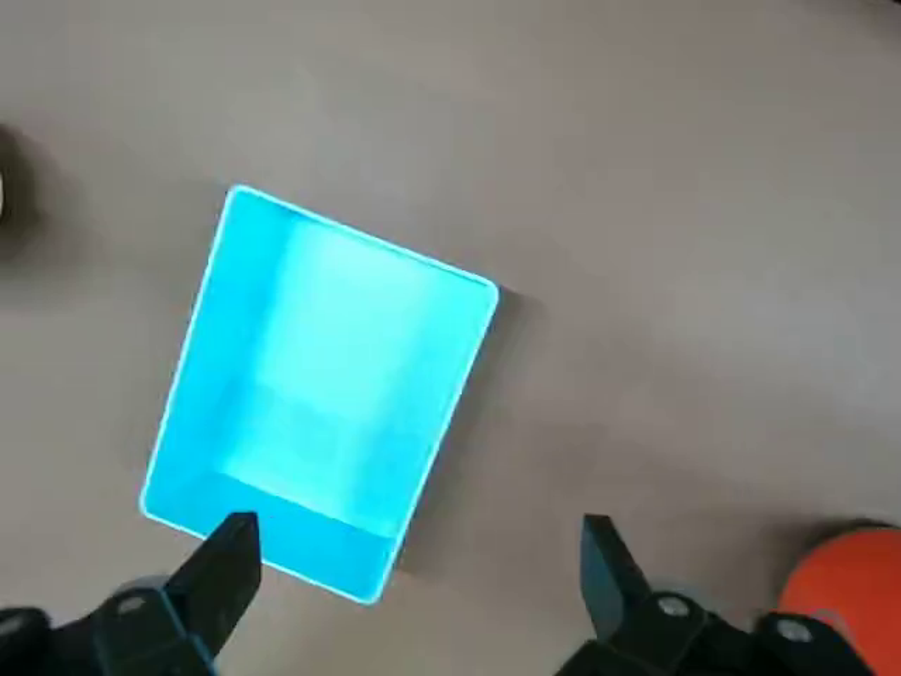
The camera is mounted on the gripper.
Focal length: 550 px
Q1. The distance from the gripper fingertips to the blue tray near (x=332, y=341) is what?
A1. 431 millimetres.

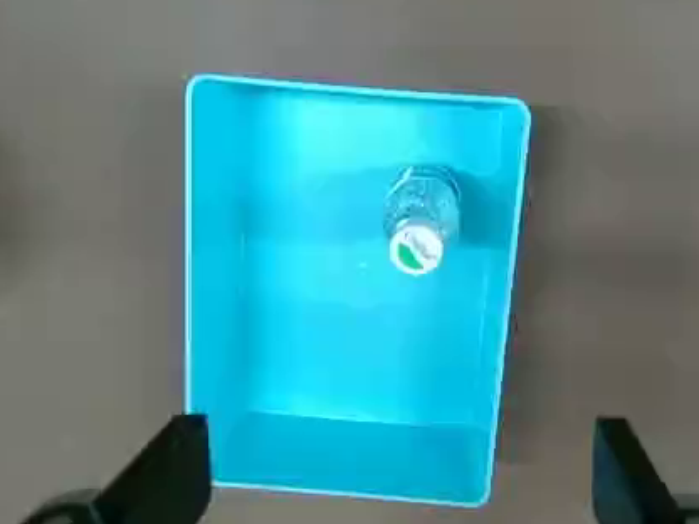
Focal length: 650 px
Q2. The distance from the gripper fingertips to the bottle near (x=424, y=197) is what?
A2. 307 millimetres.

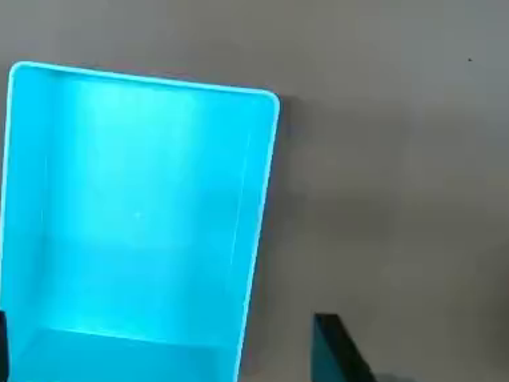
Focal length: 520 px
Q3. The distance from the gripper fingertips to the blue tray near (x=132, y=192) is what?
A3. 421 millimetres.

